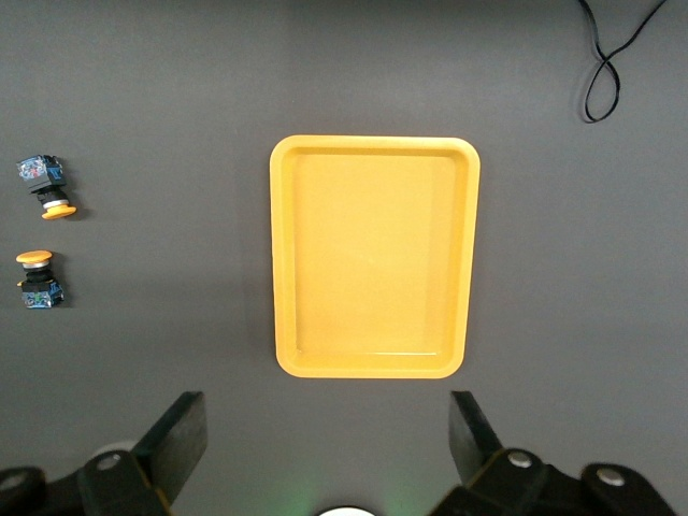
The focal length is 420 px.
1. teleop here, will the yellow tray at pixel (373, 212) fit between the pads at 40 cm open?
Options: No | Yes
Yes
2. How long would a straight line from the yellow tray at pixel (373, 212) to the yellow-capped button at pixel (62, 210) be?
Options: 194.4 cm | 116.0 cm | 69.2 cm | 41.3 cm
41.3 cm
